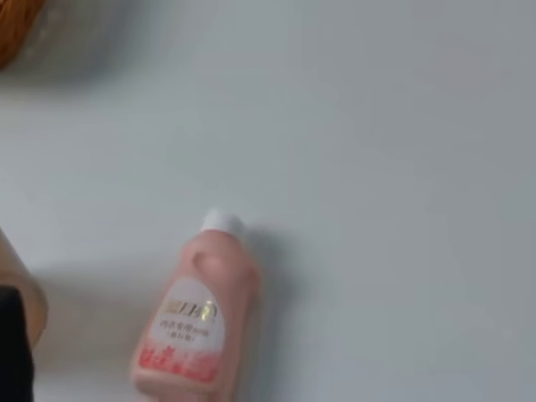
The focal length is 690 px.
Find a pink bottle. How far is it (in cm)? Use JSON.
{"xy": [185, 361], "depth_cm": 33.1}
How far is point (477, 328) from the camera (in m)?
0.384
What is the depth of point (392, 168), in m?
0.465
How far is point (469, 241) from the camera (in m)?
0.424
